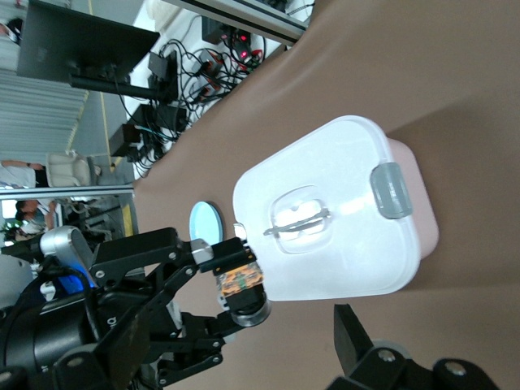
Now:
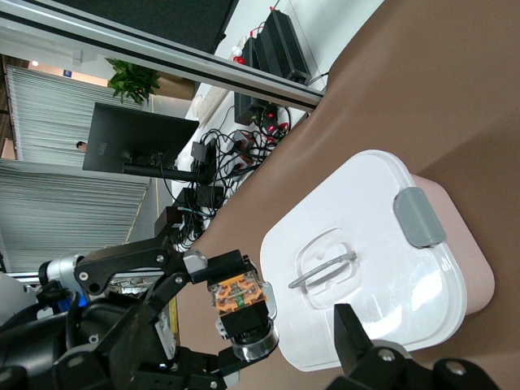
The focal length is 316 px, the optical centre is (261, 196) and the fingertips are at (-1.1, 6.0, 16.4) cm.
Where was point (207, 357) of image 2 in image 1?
[207, 320]
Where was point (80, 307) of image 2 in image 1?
[92, 292]
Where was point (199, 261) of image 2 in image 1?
[206, 253]
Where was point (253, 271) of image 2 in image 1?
[255, 262]
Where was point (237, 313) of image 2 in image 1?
[239, 293]
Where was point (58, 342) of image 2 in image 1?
[83, 324]
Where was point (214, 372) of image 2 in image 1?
[216, 334]
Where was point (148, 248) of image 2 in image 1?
[160, 247]
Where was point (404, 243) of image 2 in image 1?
[375, 211]
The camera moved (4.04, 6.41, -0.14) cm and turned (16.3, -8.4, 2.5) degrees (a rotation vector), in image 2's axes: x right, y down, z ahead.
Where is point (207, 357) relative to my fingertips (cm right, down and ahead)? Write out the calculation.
Match in image 1: (207, 320)
Lens distortion: small
Corrected for the turn = (207, 320) rotated by (-16.3, 8.4, -2.5) degrees = (257, 439)
Disparity in y = 439 - 357 = 82 px
Pixels from centre = 439 - 196 = 243 px
Depth = (focal length · move down - pixels from centre · move ahead) / disparity = (316 · 6.41 - 243 · (-0.14)) / 82 = (2025.56 - (-34.02)) / 82 = 2059.58 / 82 = 25.1 cm
Right of the camera ≈ -4.4 cm
Down from the camera ≈ 13.0 cm
Offset = (right, down, depth) - fingertips = (-4.4, 13.0, 25.1) - (-1.1, 6.0, 16.4) = (-3.3, 7.0, 8.7) cm
Would the fingertips close on that exact spot? no
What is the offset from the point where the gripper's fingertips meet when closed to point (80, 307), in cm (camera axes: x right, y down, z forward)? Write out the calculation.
Match in image 1: (92, 292)
Lens distortion: small
Corrected for the turn = (92, 292) rotated by (-16.3, 8.4, -2.5) degrees = (136, 399)
Disparity in y = 399 - 307 = 92 px
Pixels from centre = 399 - 196 = 203 px
Depth = (focal length · move down - pixels from centre · move ahead) / disparity = (316 · 6.41 - 203 · (-0.14)) / 92 = (2025.56 - (-28.42)) / 92 = 2053.98 / 92 = 22.3 cm
Right of the camera ≈ -13.0 cm
Down from the camera ≈ 8.0 cm
Offset = (right, down, depth) - fingertips = (-13.0, 8.0, 22.3) - (-1.1, 6.0, 16.4) = (-11.9, 2.0, 5.9) cm
Would the fingertips close on that exact spot? no
